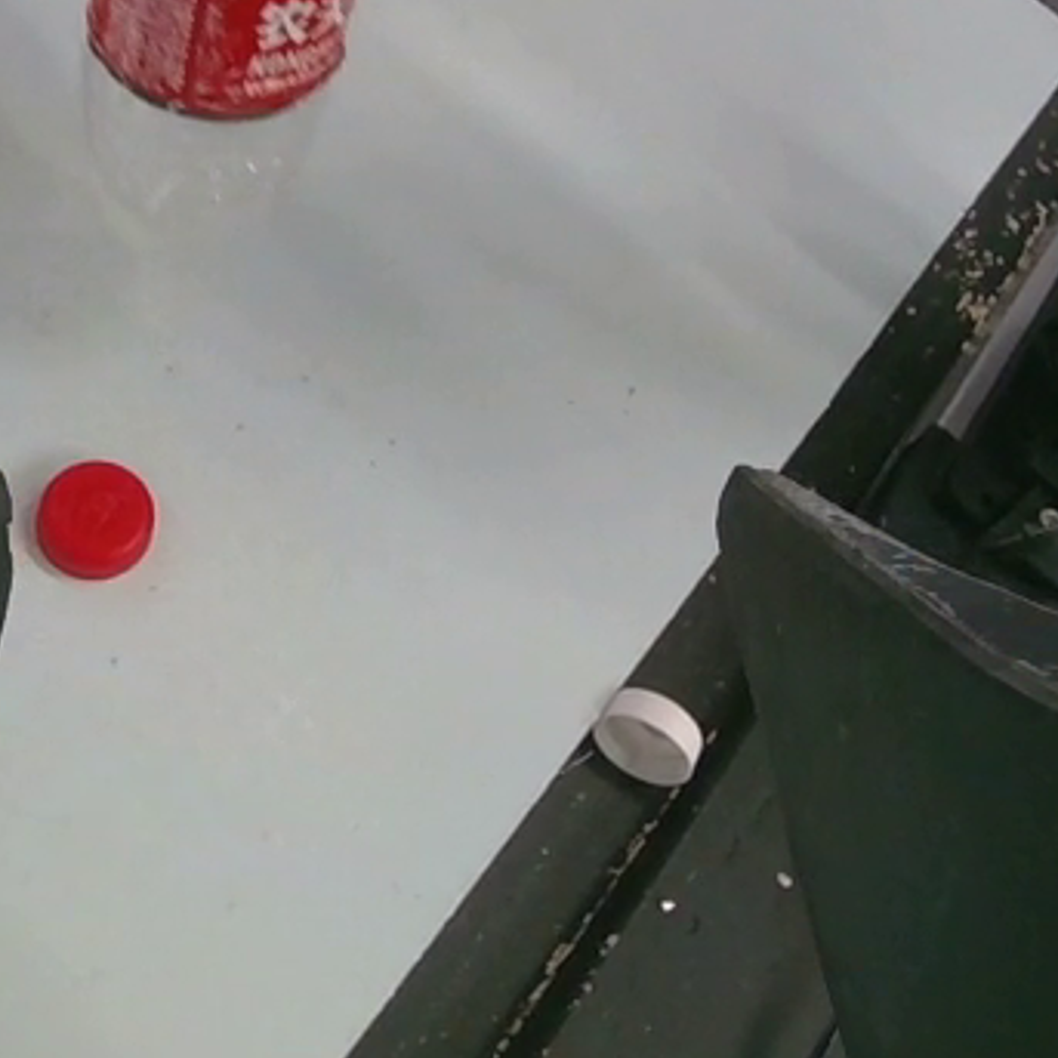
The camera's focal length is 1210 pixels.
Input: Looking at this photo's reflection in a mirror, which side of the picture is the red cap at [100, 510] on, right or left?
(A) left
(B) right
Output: (B) right
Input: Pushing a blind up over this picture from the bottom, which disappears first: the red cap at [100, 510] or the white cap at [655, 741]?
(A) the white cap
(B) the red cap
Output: (A) the white cap
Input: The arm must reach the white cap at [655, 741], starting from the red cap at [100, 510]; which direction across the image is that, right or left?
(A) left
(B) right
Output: (B) right
